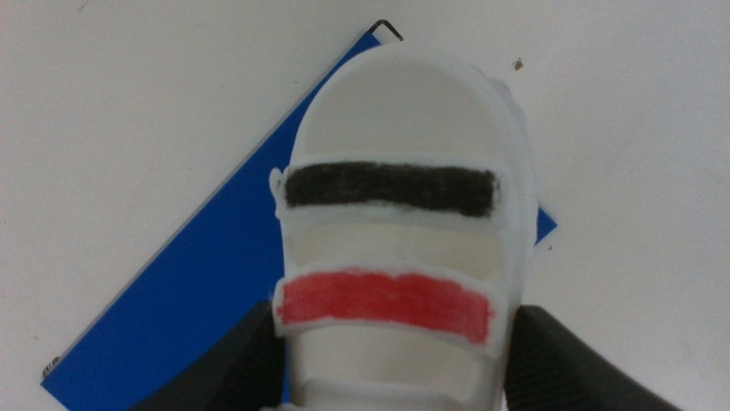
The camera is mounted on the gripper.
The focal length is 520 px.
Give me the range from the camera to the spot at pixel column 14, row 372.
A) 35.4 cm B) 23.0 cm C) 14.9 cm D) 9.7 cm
B) 23.0 cm
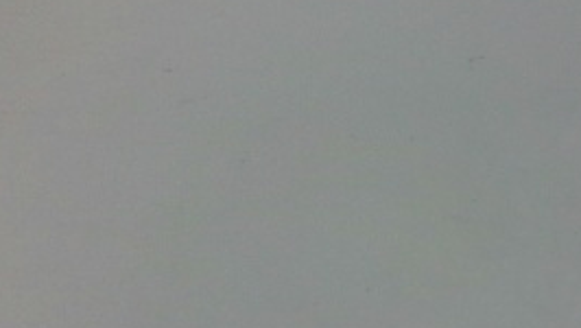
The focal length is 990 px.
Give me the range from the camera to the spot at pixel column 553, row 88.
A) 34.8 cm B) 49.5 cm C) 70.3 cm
B) 49.5 cm
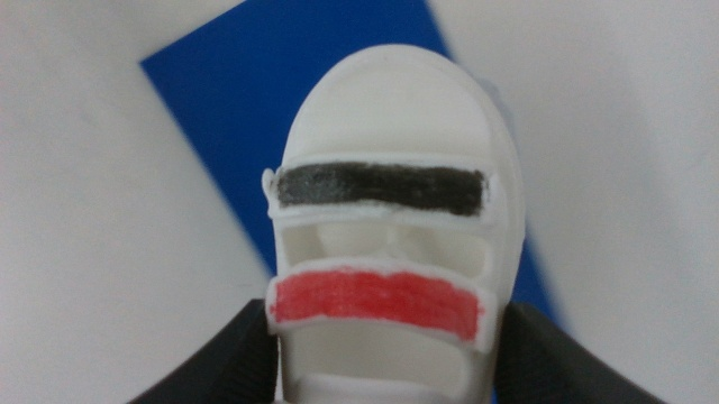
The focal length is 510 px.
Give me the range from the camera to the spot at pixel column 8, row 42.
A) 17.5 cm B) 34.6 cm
A) 17.5 cm
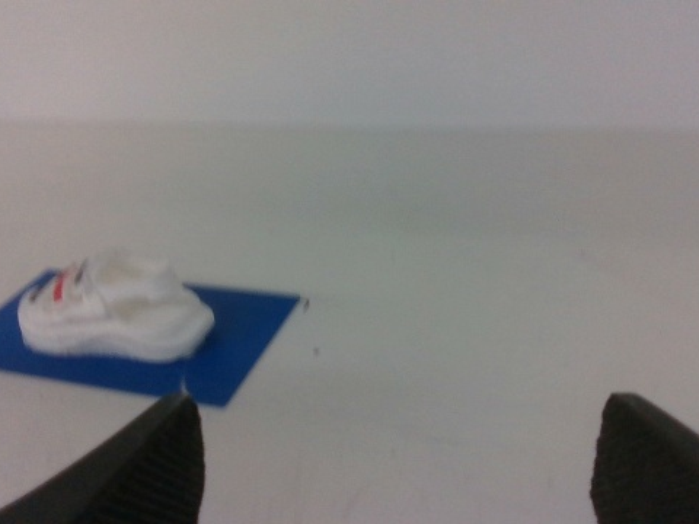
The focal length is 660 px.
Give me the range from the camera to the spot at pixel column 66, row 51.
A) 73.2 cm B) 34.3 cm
A) 73.2 cm
